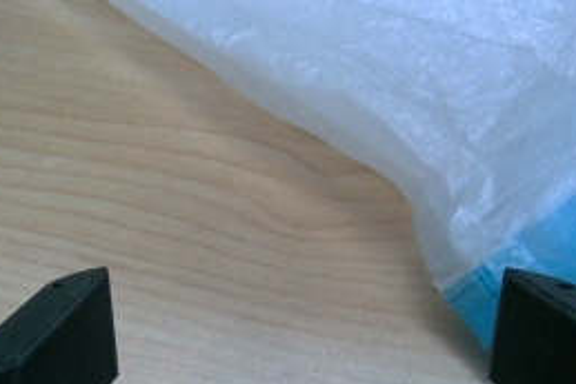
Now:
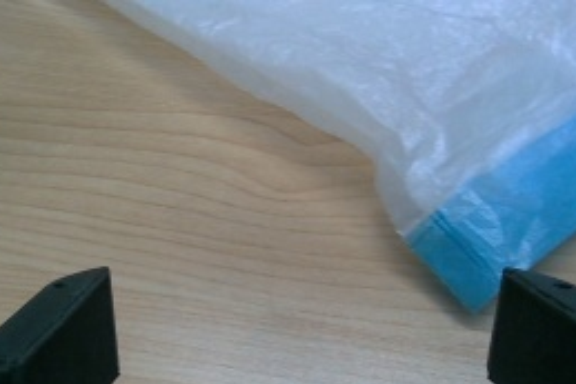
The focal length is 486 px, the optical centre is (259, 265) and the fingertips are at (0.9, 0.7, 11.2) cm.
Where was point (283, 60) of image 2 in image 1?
[310, 80]
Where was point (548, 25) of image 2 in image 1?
out of view
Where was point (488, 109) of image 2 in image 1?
[535, 151]
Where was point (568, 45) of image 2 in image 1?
out of view
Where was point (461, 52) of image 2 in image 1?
[502, 83]
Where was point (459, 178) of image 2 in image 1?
[507, 230]
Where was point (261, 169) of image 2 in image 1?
[275, 200]
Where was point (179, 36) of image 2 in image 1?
[189, 44]
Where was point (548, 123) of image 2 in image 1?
out of view
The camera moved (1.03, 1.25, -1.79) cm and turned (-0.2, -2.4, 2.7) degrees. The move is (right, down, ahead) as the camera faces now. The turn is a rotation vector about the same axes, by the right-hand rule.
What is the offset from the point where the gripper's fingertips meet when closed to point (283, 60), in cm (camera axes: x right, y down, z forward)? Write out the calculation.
Same point in image 1: (310, 80)
Lens distortion: small
With the camera's turn undone = (310, 80) rotated by (0.2, 2.4, -2.7) degrees = (322, 74)
Parallax in x = 322 − 283 = 39 px
Pixels from centre = 322 − 259 = 63 px
Depth = (focal length × move right − pixels from centre × move ahead) ÷ parallax = (486 × 1.03 − 63 × (-1.79)) ÷ 39 = (500.58 − (-112.77)) ÷ 39 = 613.35 ÷ 39 = 15.7 cm
Right of the camera = (x − centre x) × depth ÷ focal length = (283 − 259) × 15.7 ÷ 486 = 0.8 cm
Down from the camera = (y − centre y) × depth ÷ focal length = (60 − 265) × 15.7 ÷ 486 = -6.6 cm
Offset = (right, down, depth) − fingertips = (0.8, -6.6, 15.7) − (0.9, 0.7, 11.2) = (-0.1, -7.3, 4.5) cm
Between the fingers? no
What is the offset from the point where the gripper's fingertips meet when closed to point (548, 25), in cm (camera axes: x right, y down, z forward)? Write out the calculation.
Same point in image 1: out of view, so can't triangulate
Depth ≈ 17.8 cm
Right of the camera ≈ 10.7 cm
Down from the camera ≈ -8.9 cm
Offset = (right, down, depth) − fingertips = (10.7, -8.9, 17.8) − (0.9, 0.7, 11.2) = (9.8, -9.6, 6.6) cm
Between the fingers? no
